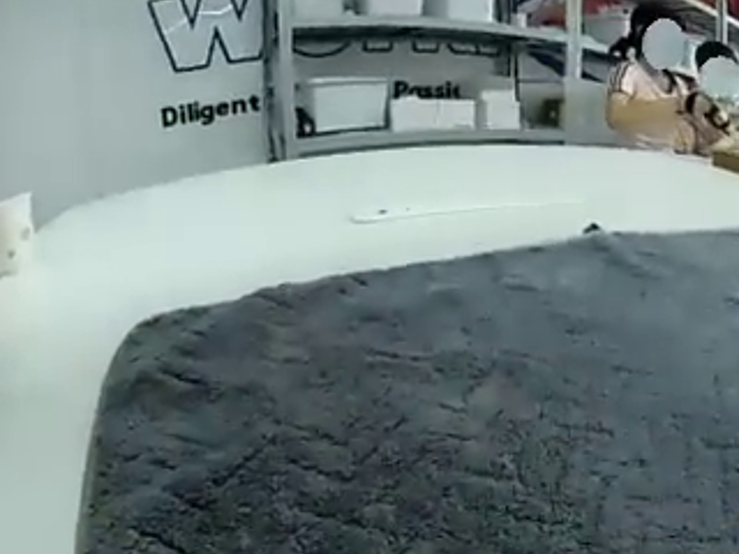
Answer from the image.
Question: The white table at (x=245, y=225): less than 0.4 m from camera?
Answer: no

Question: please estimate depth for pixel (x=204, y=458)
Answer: around 0.152 m

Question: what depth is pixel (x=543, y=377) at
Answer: around 0.187 m

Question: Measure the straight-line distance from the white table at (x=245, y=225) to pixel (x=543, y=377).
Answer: around 0.365 m

